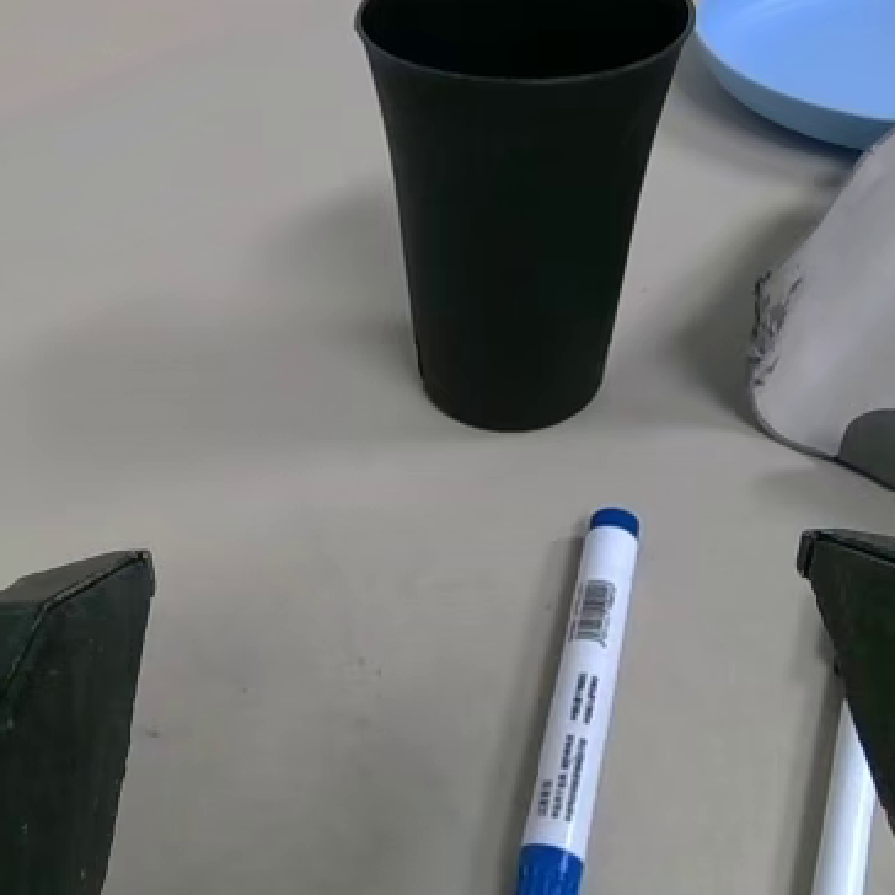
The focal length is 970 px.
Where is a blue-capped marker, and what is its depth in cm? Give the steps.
Position in the image: (564, 780)
Opposite edges: (538, 754), (601, 765)
Apparent span = √((601 − 538)² + (765 − 754)²) = 64 px
Real span ≈ 1.2 cm
Distance = focal length × real span / apparent span = 970 × 1.2 / 64 = 18.2 cm
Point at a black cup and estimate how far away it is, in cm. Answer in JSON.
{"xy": [522, 180], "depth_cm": 20.4}
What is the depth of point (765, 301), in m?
0.229
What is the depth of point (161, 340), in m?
0.296
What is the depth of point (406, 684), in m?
0.215
